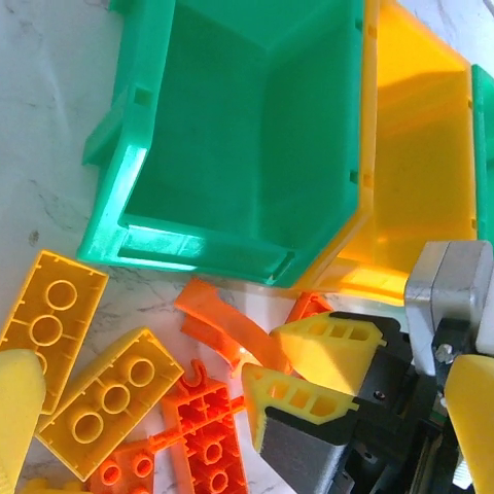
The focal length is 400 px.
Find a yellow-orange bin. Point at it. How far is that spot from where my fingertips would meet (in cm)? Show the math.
Where the fingertips would meet: pixel (242, 371), depth ≈ 9.5 cm
Yellow-orange bin: pixel (417, 177), depth ≈ 30.7 cm
Ahead = object depth - fingertip depth = 30.7 - 9.5 = 21.2 cm
Right of the fingertips ≈ 13.6 cm
Down from the fingertips ≈ -8.2 cm
Total distance = √(ahead² + right² + down²) = √(21.2² + 13.6² + (-8.2)²) = 26.5 cm
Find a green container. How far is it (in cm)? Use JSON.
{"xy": [224, 144], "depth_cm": 25.5}
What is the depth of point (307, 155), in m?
0.230
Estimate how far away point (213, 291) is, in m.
0.218
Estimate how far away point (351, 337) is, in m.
0.210
